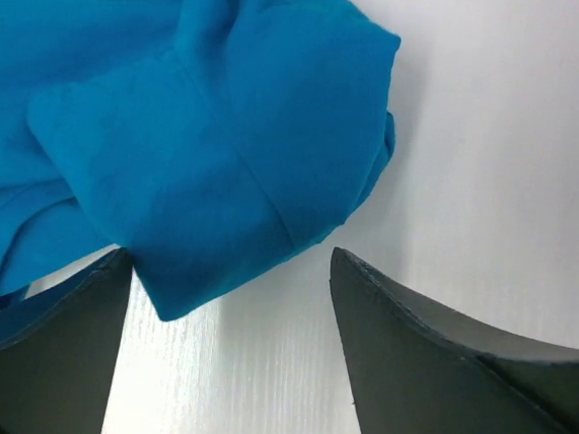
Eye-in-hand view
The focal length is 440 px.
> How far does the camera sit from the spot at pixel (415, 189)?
19.4 cm
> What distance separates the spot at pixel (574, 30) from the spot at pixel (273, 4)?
12.8 cm
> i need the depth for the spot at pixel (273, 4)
16.1 cm
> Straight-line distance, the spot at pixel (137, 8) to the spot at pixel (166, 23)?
1.5 cm
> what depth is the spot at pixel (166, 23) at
17.4 cm
